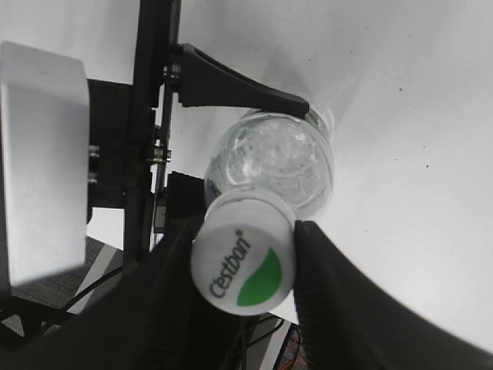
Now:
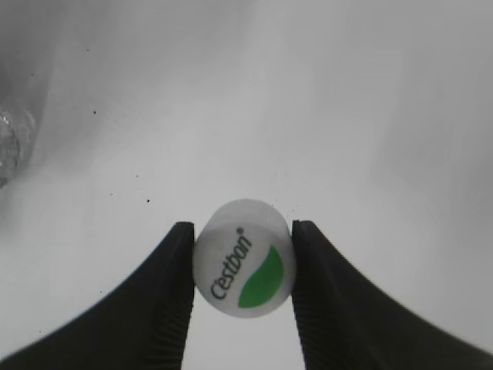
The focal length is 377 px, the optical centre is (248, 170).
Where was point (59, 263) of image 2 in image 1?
[336, 210]
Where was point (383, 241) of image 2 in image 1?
out of view
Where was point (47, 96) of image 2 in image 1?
[363, 78]
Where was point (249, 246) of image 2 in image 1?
moved
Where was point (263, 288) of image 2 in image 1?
moved
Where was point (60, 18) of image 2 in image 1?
[395, 14]
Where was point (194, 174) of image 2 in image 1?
[478, 154]
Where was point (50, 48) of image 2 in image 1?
[378, 39]
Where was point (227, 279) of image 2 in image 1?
moved
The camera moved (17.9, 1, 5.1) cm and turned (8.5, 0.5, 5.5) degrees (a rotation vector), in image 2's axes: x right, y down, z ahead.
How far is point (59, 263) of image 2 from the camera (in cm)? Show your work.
Same point in image 1: (336, 210)
Lens distortion: small
Corrected for the turn = (336, 210) rotated by (-8.5, -0.5, -5.5) degrees = (341, 259)
Shift in x = 341 - 59 = 282 px
Pixels from centre = 341 - 248 = 93 px
Depth = (focal length × move right - pixels from centre × move ahead) / shift = (377 × 17.9 - 93 × 5.1) / 282 = (6748.3 - 474.3) / 282 = 6274 / 282 = 22.2 cm
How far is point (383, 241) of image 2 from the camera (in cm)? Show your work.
Same point in image 1: out of view, so can't triangulate
Depth by eye ≈ 19.4 cm
